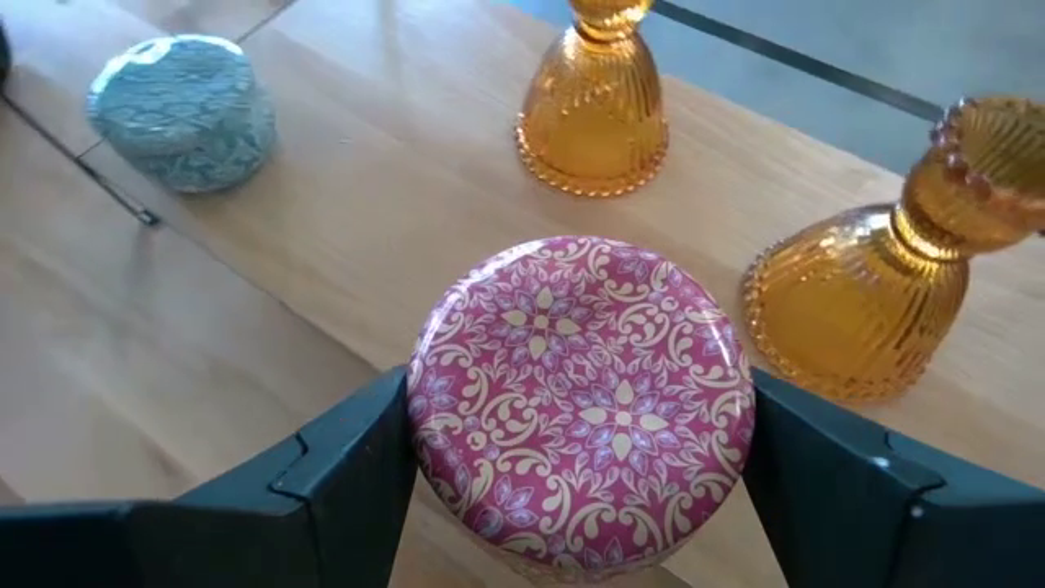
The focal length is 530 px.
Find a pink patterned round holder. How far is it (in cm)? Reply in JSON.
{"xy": [582, 394], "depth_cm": 8.6}
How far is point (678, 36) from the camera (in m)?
1.52
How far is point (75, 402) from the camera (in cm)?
23.2
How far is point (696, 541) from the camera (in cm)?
16.7
